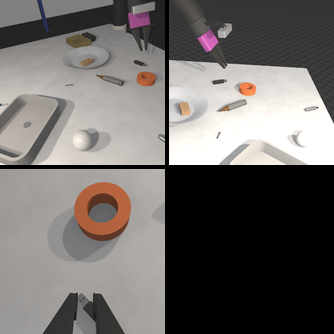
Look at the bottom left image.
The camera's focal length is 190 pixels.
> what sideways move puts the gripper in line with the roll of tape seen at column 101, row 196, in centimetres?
Looks like 1.6 cm right.
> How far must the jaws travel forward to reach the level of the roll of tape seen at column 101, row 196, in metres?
0.105 m along the approach axis.
